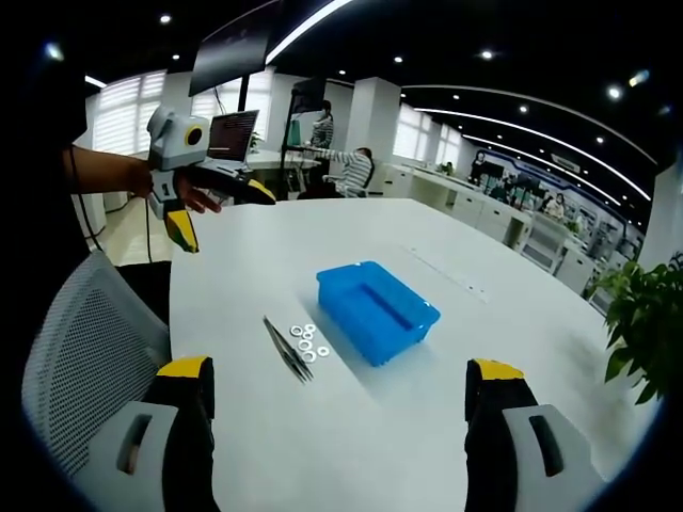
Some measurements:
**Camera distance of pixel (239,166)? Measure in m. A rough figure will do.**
It's about 0.27 metres away.

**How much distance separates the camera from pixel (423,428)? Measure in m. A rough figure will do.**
It's 0.19 metres away.

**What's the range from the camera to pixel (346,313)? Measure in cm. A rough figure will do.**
It's 30 centimetres away.

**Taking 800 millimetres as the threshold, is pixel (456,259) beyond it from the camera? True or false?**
False

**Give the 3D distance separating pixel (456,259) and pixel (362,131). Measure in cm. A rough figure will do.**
My estimate is 392 centimetres.

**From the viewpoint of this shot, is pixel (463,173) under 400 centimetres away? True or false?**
False

